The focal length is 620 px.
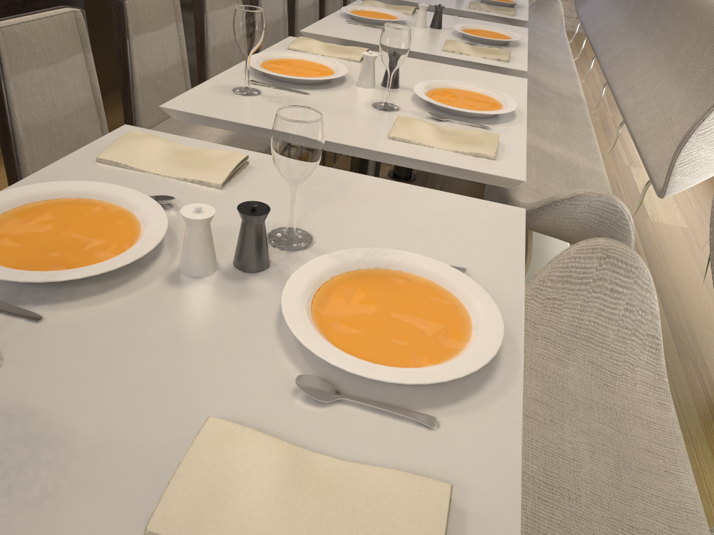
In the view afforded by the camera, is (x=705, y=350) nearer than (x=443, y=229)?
No

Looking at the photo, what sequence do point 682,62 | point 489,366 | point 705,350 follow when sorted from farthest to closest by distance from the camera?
point 682,62
point 705,350
point 489,366

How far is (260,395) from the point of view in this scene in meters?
0.75

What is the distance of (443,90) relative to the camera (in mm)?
1957

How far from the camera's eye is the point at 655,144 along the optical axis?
7.00 feet

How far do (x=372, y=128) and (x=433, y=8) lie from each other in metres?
2.26

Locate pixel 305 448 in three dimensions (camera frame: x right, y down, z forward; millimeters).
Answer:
(-57, 231, 689)

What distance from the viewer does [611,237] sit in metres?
1.73

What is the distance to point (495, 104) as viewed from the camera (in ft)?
6.20

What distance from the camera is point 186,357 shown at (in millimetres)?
793

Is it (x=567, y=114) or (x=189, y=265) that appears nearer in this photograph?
(x=189, y=265)

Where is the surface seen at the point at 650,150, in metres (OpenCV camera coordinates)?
(1.01, -0.31, 2.12)

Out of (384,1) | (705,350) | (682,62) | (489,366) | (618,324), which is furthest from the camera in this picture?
(384,1)

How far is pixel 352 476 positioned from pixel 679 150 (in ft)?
4.33

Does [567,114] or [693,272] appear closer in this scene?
[693,272]

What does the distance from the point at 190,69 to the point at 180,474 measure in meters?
3.23

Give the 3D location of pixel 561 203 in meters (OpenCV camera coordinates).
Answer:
(0.55, -0.10, 1.67)

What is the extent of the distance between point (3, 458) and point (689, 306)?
253cm

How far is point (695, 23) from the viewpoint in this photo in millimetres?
2456

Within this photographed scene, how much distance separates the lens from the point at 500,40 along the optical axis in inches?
108

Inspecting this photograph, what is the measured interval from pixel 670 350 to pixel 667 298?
1.22ft

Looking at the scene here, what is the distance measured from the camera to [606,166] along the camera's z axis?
379cm

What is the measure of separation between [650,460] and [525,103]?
1208 mm
